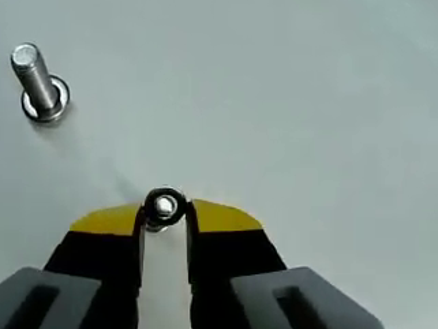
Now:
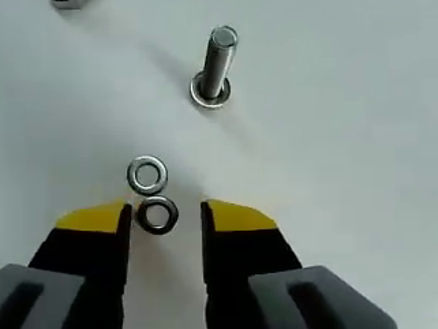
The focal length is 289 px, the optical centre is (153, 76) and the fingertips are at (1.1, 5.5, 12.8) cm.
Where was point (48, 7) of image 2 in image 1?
[24, 118]
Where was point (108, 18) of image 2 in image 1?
[75, 139]
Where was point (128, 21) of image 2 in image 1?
[95, 138]
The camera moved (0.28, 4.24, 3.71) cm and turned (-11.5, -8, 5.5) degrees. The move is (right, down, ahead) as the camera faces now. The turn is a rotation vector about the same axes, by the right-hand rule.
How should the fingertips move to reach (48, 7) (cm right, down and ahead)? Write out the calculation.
Same point in image 1: (24, 118)
Lens distortion: too large to triangulate
Depth ≈ 17.5 cm
Right of the camera ≈ -6.8 cm
Down from the camera ≈ -4.5 cm
Offset = (right, down, depth) − fingertips = (-6.8, -4.5, 17.5) − (1.1, 5.5, 12.8) = (-7.9, -10.0, 4.7) cm
Between the fingers? no
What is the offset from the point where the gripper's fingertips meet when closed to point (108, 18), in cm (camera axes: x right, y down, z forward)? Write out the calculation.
Same point in image 1: (75, 139)
Lens distortion: too large to triangulate
Depth ≈ 16.7 cm
Right of the camera = (x − centre x) × depth ÷ focal length = (108 − 153) × 16.7 ÷ 289 = -2.6 cm
Down from the camera = (y − centre y) × depth ÷ focal length = (18 − 76) × 16.7 ÷ 289 = -3.4 cm
Offset = (right, down, depth) − fingertips = (-2.6, -3.4, 16.7) − (1.1, 5.5, 12.8) = (-3.7, -8.9, 3.9) cm
Between the fingers? no
